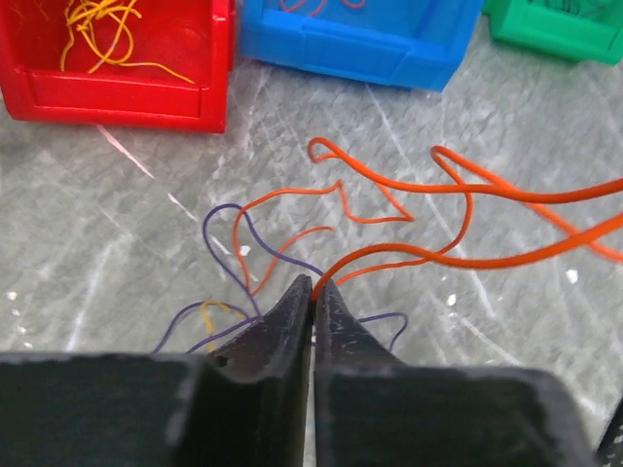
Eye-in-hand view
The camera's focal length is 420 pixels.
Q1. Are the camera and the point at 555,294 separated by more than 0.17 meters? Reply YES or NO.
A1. YES

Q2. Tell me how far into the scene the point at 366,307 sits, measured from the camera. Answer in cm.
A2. 27.0

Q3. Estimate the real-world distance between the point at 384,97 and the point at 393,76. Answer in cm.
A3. 3.2

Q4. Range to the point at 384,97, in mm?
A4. 336

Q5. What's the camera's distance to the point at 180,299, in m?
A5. 0.252

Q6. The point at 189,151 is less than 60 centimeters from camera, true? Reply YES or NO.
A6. YES

